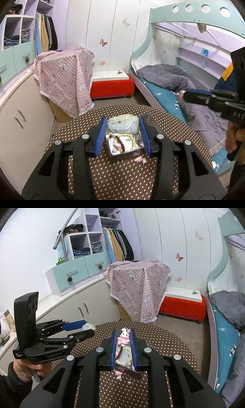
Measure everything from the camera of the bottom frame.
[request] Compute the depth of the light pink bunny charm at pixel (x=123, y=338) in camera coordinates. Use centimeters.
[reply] The depth is 12.2 centimeters.
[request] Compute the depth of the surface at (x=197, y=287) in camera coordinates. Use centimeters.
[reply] The depth is 116.1 centimeters.
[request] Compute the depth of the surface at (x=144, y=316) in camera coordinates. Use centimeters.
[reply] The depth is 97.0 centimeters.
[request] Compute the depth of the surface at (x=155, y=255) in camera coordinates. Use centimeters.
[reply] The depth is 130.2 centimeters.
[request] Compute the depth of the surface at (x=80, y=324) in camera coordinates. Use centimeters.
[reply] The depth is 20.8 centimeters.
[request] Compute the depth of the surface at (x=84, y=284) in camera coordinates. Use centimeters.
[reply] The depth is 95.5 centimeters.
